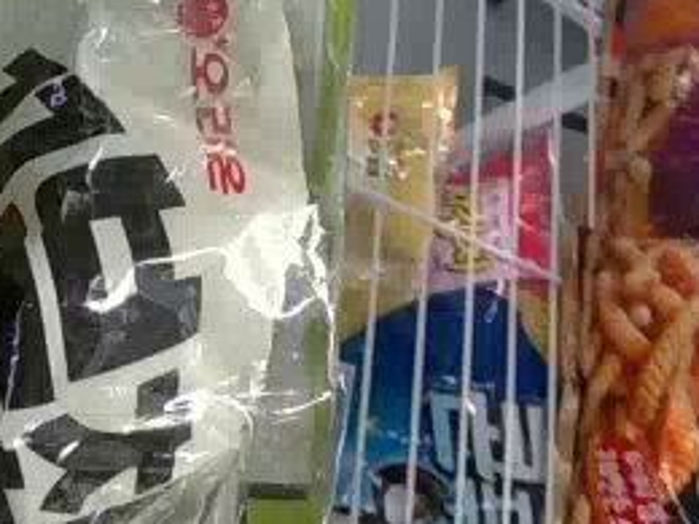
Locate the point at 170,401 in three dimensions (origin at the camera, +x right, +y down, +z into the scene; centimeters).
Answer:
(-2.8, 2.2, 16.5)

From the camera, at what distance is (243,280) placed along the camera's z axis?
172mm

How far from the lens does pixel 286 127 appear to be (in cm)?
17.9

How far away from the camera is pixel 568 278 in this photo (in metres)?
0.459

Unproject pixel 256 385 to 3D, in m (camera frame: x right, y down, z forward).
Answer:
(-0.015, 0.020, 0.172)

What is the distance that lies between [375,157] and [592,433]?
0.749 feet

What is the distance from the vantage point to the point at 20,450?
6.17 inches

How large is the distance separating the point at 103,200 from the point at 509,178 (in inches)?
20.21

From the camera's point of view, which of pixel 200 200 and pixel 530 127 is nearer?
pixel 200 200

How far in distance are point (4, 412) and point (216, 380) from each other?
3.4cm

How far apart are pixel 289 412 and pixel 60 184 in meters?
0.052

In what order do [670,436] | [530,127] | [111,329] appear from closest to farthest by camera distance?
[111,329]
[670,436]
[530,127]

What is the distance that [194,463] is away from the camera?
167mm

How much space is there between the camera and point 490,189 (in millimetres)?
651

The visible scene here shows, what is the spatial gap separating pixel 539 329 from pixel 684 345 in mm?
92

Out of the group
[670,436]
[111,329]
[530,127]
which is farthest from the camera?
[530,127]

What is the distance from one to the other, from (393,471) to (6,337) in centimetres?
34.6

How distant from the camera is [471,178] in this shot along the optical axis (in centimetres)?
67.0

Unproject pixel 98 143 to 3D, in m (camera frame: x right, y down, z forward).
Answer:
(-0.039, -0.018, 0.162)

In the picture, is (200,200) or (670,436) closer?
(200,200)

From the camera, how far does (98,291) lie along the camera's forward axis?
0.521ft

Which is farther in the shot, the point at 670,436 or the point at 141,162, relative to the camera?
the point at 670,436

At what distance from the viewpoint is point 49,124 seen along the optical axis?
163 millimetres
